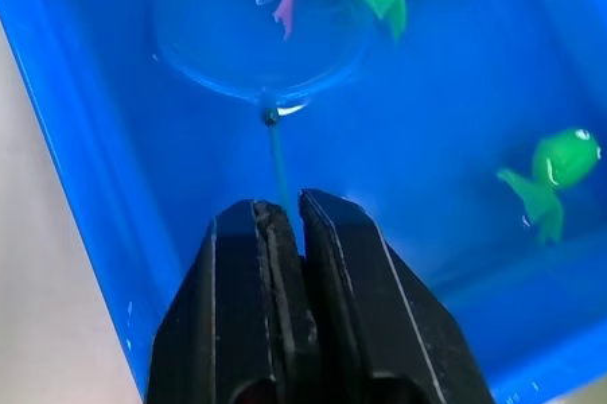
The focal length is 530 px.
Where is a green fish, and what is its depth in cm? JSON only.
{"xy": [568, 154], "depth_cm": 17.2}
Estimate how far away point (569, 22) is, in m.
0.19
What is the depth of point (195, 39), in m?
0.17
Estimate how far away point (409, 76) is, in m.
0.18
